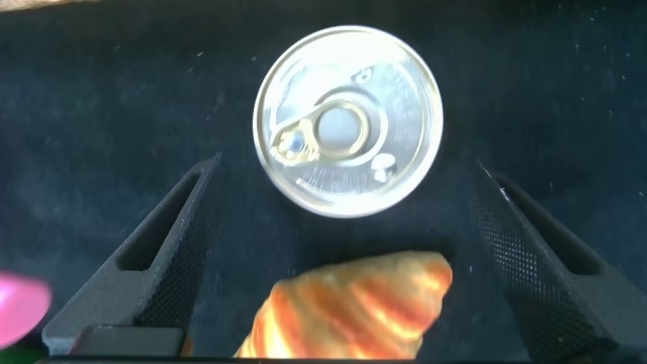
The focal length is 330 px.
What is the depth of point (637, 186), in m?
0.152
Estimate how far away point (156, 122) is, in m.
0.150
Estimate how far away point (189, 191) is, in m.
0.105
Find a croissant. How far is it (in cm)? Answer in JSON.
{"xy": [348, 309], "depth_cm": 14.6}
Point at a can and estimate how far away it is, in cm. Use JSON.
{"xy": [347, 119], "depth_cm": 11.7}
